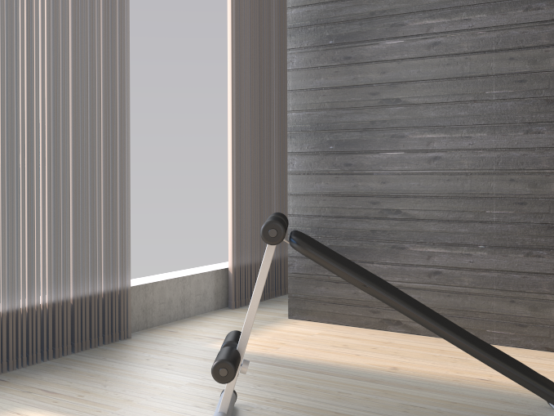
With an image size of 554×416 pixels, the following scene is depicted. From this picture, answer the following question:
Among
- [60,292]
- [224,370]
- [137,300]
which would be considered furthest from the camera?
[137,300]

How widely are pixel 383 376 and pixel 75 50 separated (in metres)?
2.15

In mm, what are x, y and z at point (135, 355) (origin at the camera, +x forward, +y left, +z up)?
(3598, 697, -724)

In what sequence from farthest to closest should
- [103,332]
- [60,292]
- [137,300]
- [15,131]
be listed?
[137,300], [103,332], [60,292], [15,131]

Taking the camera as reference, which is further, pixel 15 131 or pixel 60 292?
pixel 60 292

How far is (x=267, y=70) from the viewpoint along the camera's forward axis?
16.5 feet

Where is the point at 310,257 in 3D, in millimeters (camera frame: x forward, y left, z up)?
(2390, -110, -160)

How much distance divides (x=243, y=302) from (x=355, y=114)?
60.0 inches

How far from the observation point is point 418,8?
391 cm

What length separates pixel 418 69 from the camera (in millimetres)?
3927

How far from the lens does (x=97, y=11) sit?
370cm

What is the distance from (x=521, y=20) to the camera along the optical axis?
3616 mm

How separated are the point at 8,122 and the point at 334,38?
6.26 feet

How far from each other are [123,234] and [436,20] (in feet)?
6.72

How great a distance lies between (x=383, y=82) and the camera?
13.3ft

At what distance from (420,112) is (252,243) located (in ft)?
5.15

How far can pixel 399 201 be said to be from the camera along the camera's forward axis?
403 cm

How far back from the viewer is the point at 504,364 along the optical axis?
2385 mm

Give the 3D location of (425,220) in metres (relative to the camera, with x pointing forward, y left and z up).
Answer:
(3.96, -0.81, -0.07)

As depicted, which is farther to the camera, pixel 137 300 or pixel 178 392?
pixel 137 300

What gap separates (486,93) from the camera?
12.2ft

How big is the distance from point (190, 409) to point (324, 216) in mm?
1763

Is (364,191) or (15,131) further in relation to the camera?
(364,191)
